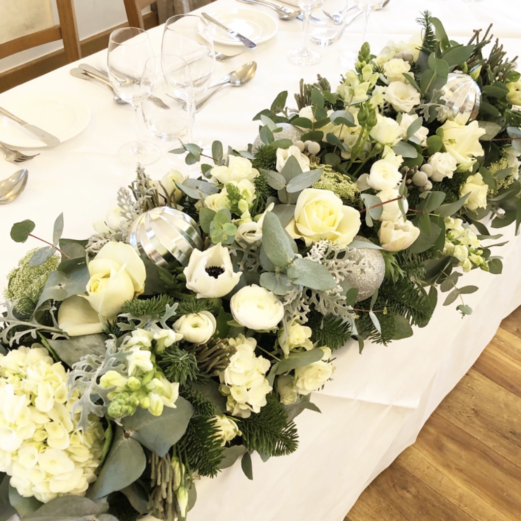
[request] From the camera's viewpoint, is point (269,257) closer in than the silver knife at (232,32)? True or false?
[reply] true
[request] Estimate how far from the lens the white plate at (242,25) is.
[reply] about 5.6 ft
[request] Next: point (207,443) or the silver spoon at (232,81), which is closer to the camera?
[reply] point (207,443)
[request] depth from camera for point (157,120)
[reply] about 4.7 ft
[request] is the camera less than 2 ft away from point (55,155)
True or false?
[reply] false
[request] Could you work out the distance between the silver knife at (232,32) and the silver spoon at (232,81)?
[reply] about 0.5 ft
